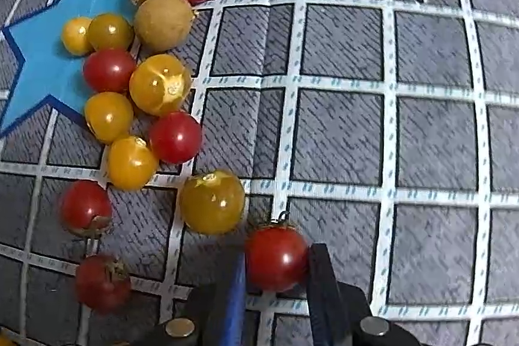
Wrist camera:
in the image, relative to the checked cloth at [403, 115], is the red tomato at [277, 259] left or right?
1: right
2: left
2: left
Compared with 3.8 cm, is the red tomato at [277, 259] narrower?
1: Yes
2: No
1: Yes
